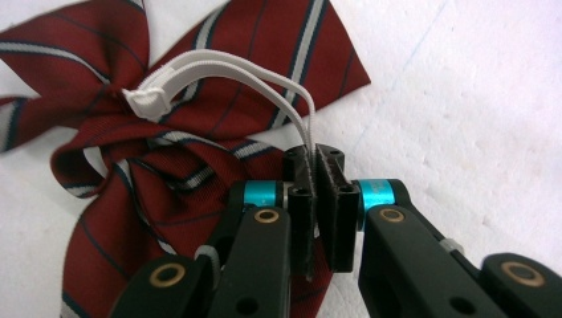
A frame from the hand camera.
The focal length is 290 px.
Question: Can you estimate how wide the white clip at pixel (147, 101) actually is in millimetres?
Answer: approximately 12 millimetres

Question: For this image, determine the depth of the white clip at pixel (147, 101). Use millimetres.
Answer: approximately 94 millimetres

